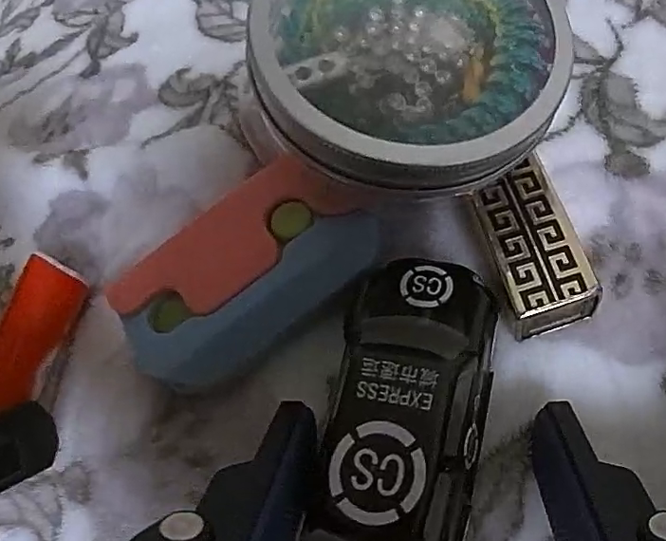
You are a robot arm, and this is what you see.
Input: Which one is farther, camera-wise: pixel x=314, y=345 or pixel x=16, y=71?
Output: pixel x=16, y=71
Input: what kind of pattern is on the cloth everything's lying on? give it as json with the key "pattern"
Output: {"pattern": "floral"}
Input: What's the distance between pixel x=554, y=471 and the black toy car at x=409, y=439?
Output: about 2.7 centimeters
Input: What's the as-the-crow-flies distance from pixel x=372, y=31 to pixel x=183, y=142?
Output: about 8.4 centimeters
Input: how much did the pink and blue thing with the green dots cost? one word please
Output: unknown
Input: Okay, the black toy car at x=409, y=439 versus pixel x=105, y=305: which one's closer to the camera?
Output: the black toy car at x=409, y=439
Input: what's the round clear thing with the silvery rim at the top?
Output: it's a clear jar or tub with beads and other colourful bits inside.
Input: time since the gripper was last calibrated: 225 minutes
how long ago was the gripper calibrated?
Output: 225 minutes ago
